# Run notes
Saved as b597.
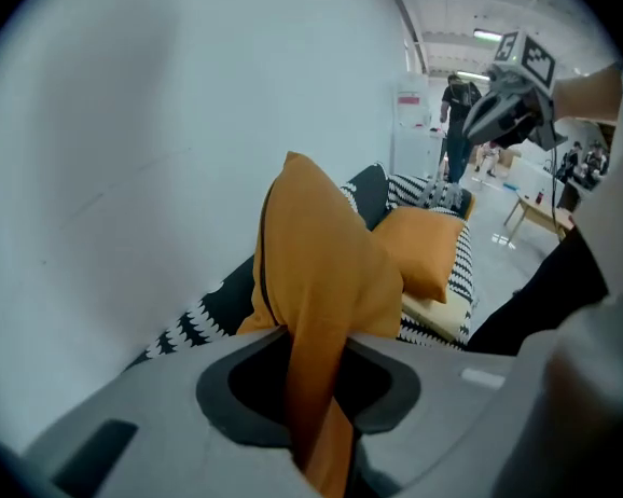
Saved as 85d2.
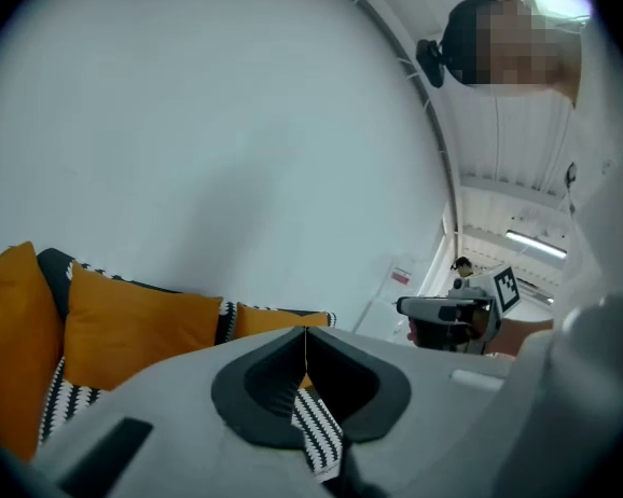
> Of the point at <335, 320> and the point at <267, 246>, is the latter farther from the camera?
no
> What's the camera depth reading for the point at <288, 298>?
0.84 m
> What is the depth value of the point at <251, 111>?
0.48 m
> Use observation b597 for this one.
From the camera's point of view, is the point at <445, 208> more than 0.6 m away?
yes
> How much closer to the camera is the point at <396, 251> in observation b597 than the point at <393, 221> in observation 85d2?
0.68 m
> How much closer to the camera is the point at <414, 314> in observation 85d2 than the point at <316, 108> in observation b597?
0.24 m
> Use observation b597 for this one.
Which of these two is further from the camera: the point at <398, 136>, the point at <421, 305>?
the point at <398, 136>
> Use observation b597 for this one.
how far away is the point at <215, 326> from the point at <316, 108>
0.68 m
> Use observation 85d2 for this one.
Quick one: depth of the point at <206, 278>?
0.57 m
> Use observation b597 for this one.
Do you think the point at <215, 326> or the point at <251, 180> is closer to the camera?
the point at <215, 326>
